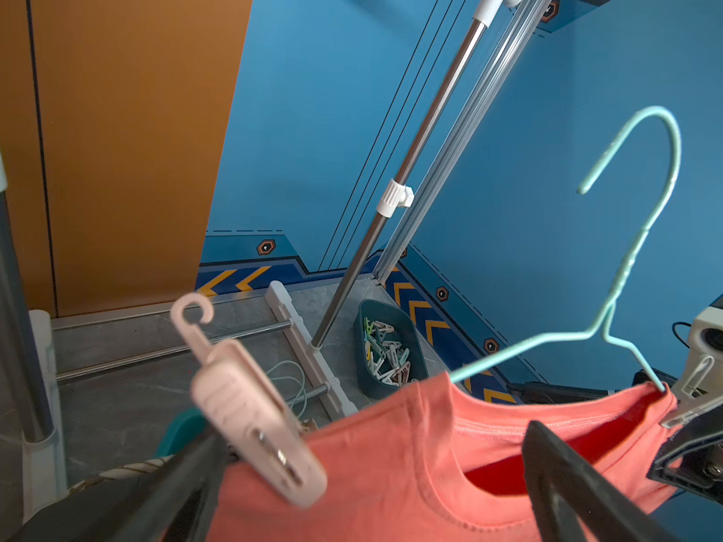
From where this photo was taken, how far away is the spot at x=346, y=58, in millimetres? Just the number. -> 531
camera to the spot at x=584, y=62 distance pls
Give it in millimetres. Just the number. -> 613
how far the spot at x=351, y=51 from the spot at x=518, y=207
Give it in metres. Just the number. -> 0.509
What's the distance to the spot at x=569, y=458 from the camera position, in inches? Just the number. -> 2.9
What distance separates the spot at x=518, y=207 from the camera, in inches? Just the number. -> 29.1
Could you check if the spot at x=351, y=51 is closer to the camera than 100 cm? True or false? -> True.
